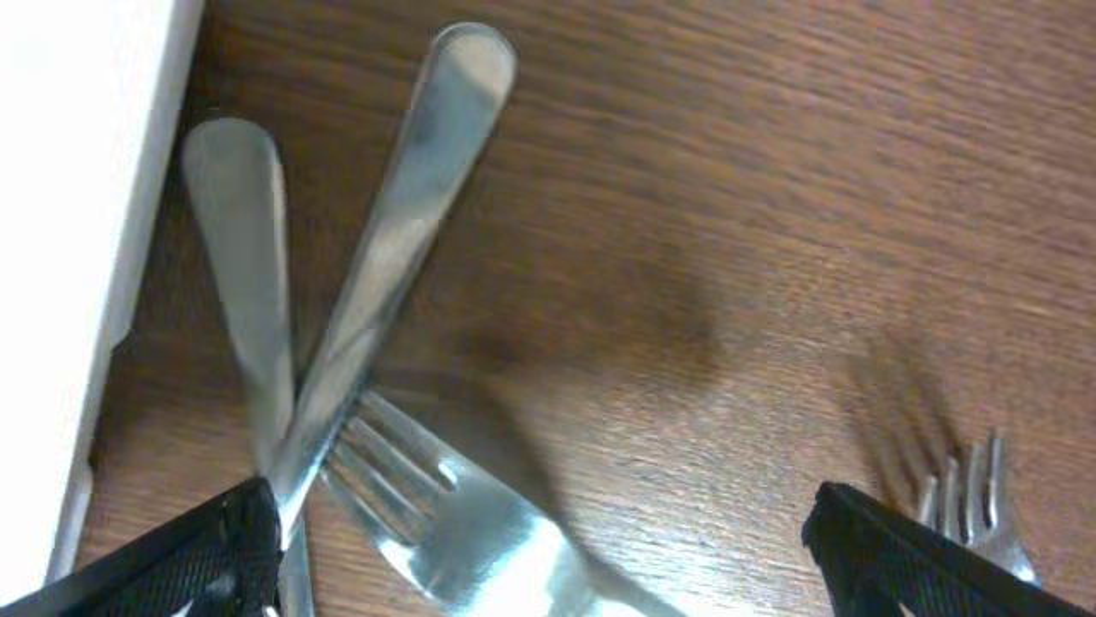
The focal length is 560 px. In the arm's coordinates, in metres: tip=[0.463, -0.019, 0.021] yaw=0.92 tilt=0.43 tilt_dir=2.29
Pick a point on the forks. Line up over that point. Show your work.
Forks: pixel (456, 532)
Going straight down, the gripper lands at: (531, 464)
Offset right in the picture ≈ -0.016 m
Offset up in the picture ≈ -0.014 m
Picture right, in the arm's axes = (cos(yaw), sin(yaw)) = (cos(0.92), sin(0.92)) = (0.606, 0.796)
Picture up, in the arm's axes = (-sin(yaw), cos(yaw)) = (-0.796, 0.606)
Move = offset right * picture right + offset up * picture up = -0.016 * (0.606, 0.796) + (-0.014) * (-0.796, 0.606) = (0.001, -0.021) m
New position = tip + move = (0.463, -0.019) + (0.001, -0.021) = (0.464, -0.040) m
Distance to move = sqrt(0.001^2 + (-0.021)^2) = 0.021 m
Lined up before the move (within 0.02 m)? 0.021 >= 0.02, so no
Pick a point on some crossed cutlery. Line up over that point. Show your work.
Crossed cutlery: pixel (288, 420)
Going straight down, the gripper lands at: (531, 464)
Offset right in the picture ≈ -0.052 m
Offset up in the picture ≈ 0.011 m
Picture right, in the arm's axes = (cos(yaw), sin(yaw)) = (cos(0.92), sin(0.92)) = (0.606, 0.796)
Picture up, in the arm's axes = (-sin(yaw), cos(yaw)) = (-0.796, 0.606)
Move = offset right * picture right + offset up * picture up = -0.052 * (0.606, 0.796) + 0.011 * (-0.796, 0.606) = (-0.040, -0.035) m
New position = tip + move = (0.463, -0.019) + (-0.040, -0.035) = (0.423, -0.054) m
Distance to move = sqrt((-0.040)^2 + (-0.035)^2) = 0.053 m
Lined up before the move (within 0.02 m)? 0.053 >= 0.02, so no
